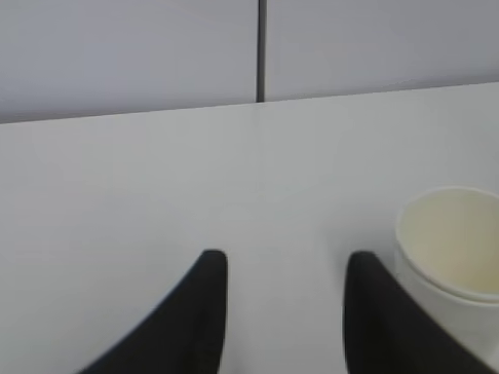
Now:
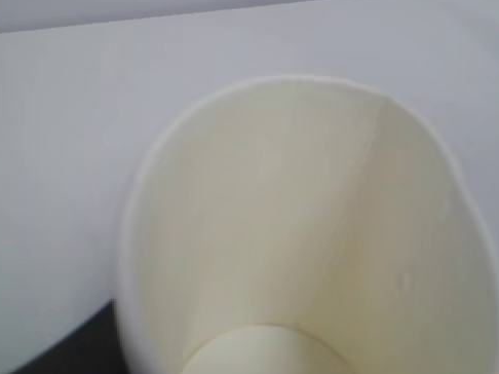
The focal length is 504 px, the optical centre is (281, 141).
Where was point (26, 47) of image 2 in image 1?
[282, 113]
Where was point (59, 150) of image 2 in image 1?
[306, 179]
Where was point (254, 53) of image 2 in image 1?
[418, 126]
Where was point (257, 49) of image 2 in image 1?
[420, 123]
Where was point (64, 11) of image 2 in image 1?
[302, 89]
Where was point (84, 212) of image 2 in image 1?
[321, 214]
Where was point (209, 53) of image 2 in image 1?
[388, 124]
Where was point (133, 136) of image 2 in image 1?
[343, 175]
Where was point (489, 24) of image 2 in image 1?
out of view
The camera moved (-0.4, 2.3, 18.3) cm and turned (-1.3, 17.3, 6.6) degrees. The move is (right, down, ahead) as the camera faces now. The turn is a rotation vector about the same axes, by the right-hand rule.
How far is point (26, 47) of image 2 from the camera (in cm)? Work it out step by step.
Same point in image 1: (282, 113)
Lens distortion: small
Corrected for the turn = (282, 113) rotated by (1.3, -17.3, -6.6) degrees = (121, 109)
Disparity in x = 121 - 26 = 95 px
Pixels from centre = 121 - 281 = -160 px
Depth = (focal length · move right - pixels from centre · move ahead) / disparity = (504 · (-0.4) - (-160) · 18.3) / 95 = (-201.6 - (-2928)) / 95 = 2726.4 / 95 = 28.7 cm
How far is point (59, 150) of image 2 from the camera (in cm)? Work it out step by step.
Same point in image 1: (306, 179)
Lens distortion: small
Corrected for the turn = (306, 179) rotated by (1.3, -17.3, -6.6) degrees = (155, 174)
Disparity in x = 155 - 59 = 96 px
Pixels from centre = 155 - 281 = -126 px
Depth = (focal length · move right - pixels from centre · move ahead) / disparity = (504 · (-0.4) - (-126) · 18.3) / 96 = (-201.6 - (-2305.8)) / 96 = 2104.2 / 96 = 21.9 cm
